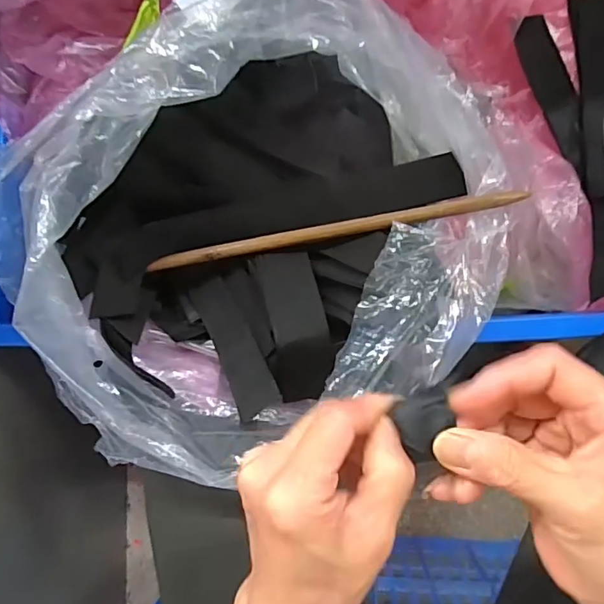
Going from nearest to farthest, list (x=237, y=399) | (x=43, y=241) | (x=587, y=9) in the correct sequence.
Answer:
(x=43, y=241) < (x=237, y=399) < (x=587, y=9)

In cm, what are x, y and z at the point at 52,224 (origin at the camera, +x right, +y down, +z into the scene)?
(-18.1, -5.6, 36.4)

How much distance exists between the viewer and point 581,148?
0.538 meters

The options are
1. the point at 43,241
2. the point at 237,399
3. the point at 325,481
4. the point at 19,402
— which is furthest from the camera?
the point at 19,402

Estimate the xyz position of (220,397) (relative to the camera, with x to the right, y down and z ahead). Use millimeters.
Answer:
(-74, 87, 463)

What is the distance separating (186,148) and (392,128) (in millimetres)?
190

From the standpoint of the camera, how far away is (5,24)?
534 mm

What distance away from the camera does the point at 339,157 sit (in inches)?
18.50

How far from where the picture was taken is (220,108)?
0.445 m

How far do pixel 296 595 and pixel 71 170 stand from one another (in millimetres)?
323

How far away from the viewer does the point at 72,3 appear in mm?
537

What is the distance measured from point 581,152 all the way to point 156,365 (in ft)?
1.572

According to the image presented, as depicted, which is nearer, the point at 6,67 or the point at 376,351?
the point at 376,351

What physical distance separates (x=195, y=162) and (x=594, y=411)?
36.2cm

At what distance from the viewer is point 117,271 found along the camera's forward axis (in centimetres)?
45.2

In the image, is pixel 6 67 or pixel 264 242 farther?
pixel 6 67

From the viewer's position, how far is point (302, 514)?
0.659 feet

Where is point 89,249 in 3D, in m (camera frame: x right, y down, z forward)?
(-0.188, -0.047, 0.447)

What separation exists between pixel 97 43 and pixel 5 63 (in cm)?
10.4

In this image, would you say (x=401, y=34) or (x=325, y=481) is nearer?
(x=325, y=481)

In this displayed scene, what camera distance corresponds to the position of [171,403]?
43.7 cm

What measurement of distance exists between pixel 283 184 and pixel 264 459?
1.002ft

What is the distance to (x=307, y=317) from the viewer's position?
0.428m
